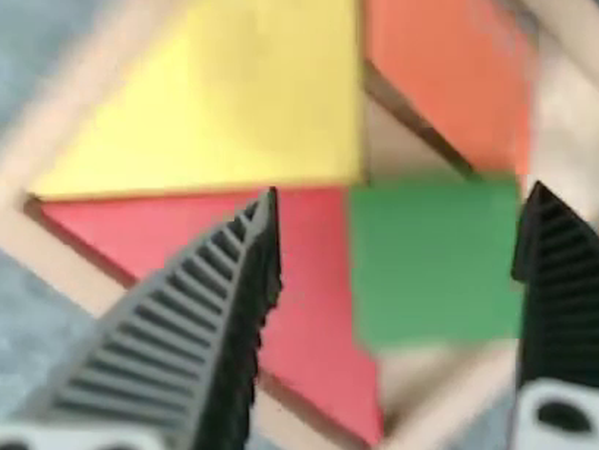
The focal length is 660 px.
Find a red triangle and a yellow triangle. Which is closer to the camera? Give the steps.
Red triangle: at (311, 351), depth ≈ 15.5 cm
Yellow triangle: at (245, 94), depth ≈ 13.4 cm
Compare the depths: 13.4 < 15.5
Answer: yellow triangle
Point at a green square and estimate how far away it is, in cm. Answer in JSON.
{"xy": [431, 238], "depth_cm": 14.2}
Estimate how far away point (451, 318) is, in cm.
14.8
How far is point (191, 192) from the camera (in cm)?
14.0
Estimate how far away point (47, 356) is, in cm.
16.0
